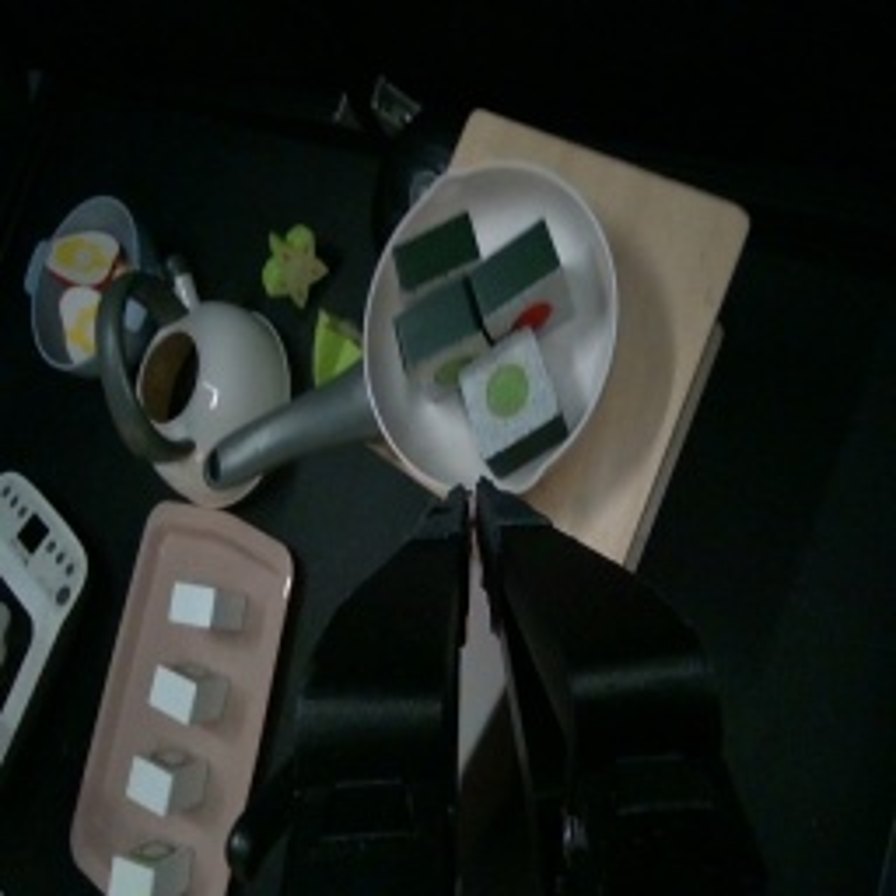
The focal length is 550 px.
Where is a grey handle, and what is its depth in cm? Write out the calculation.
Pixel: (299, 421)
Opposite edges: (212, 453), (364, 401)
Size in pixels = sqrt((364 - 212)**2 + (453 - 401)**2) = 161 px
Real size ~ 8.0 cm
Distance from the camera = focal length * real size / size in pixels = 550 * 8.0 / 161 = 27.3 cm
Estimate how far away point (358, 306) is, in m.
0.45
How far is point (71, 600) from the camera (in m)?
0.46
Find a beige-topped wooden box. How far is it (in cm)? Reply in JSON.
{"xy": [684, 264], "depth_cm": 25.2}
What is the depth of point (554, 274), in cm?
23.0
